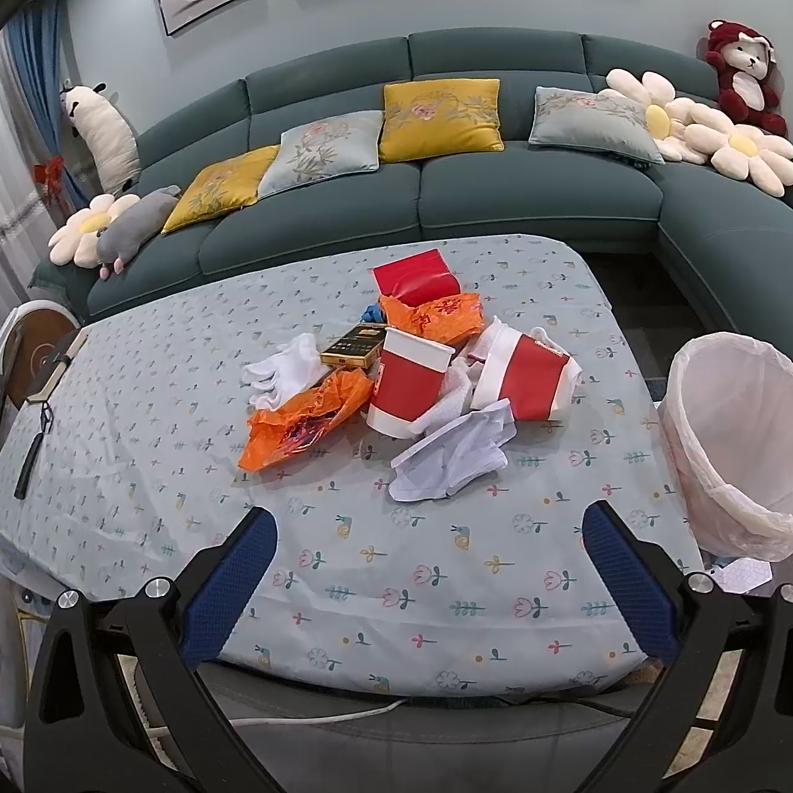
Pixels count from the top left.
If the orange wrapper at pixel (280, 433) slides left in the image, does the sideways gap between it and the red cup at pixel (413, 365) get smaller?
no
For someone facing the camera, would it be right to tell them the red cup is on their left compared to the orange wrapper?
yes
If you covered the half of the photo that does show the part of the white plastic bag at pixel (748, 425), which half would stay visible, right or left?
left
